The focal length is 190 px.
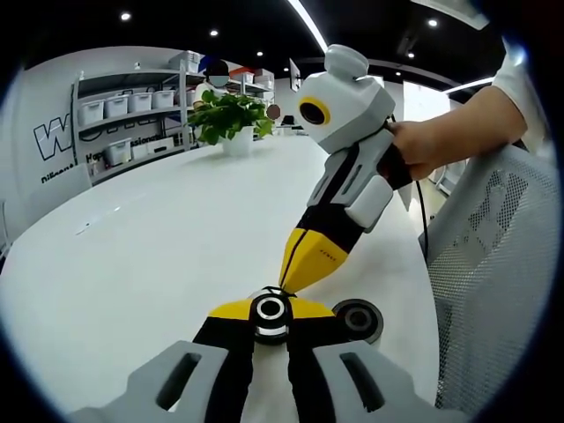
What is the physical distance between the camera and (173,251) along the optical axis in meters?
0.204

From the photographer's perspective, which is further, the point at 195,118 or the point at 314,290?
the point at 195,118

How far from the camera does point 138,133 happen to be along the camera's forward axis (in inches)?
74.45

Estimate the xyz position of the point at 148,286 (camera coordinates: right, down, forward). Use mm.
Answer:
(-136, 75, 149)

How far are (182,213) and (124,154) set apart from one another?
2.104m

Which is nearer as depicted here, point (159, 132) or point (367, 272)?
point (367, 272)

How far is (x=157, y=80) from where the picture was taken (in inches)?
65.06

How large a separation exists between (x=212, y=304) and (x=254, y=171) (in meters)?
0.431

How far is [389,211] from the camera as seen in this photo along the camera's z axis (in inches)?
11.43

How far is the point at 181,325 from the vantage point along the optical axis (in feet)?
0.388

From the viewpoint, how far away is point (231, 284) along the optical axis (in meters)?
0.165

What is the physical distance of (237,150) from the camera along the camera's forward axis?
0.739 meters

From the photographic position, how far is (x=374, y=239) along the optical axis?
0.728ft

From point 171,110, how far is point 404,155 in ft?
8.153

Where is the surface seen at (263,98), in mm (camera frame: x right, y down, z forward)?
(-384, -2951, 4057)

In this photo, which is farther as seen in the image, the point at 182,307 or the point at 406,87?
the point at 406,87

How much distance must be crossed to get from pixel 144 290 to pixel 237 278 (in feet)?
0.341

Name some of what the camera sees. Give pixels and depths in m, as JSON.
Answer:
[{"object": "metal wheel", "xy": [270, 315], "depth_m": 0.114}]
